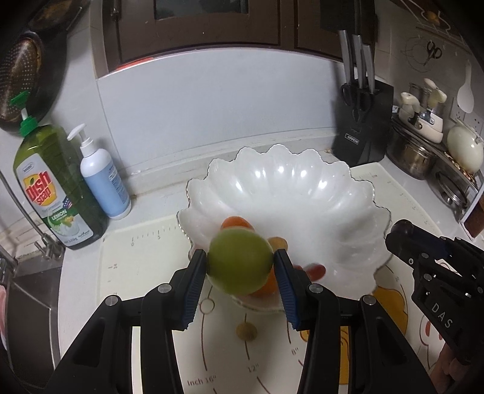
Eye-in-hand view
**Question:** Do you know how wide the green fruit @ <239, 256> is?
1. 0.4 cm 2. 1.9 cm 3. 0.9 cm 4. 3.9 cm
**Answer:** 4

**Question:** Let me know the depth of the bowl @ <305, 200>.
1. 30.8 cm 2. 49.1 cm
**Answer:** 1

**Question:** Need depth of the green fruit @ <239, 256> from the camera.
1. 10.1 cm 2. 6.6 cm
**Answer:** 1

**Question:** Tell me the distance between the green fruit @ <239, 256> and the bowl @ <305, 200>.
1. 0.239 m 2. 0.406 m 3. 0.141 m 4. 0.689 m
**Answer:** 1

